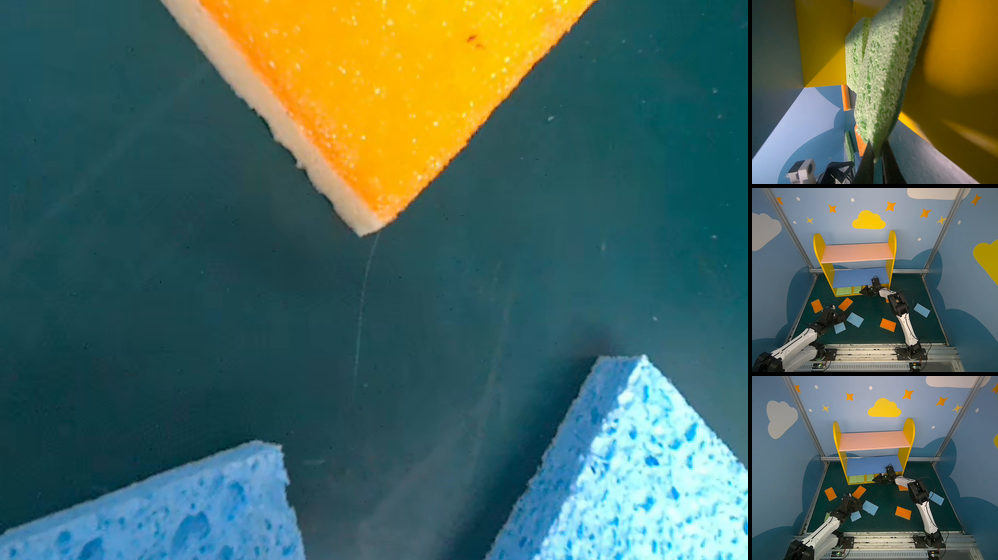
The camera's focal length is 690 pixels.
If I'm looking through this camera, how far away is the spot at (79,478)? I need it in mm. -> Approximately 126 millimetres.
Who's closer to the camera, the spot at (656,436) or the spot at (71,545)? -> The spot at (71,545) is closer.
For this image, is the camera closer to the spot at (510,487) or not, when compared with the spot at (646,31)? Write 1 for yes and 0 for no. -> 1
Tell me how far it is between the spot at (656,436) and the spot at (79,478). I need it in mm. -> 122 millimetres or so.
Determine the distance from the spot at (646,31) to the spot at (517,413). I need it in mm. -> Around 107 millimetres, point to point.
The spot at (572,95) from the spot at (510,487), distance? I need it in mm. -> Straight line: 93 millimetres.
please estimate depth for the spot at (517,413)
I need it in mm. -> Estimated at 163 millimetres.
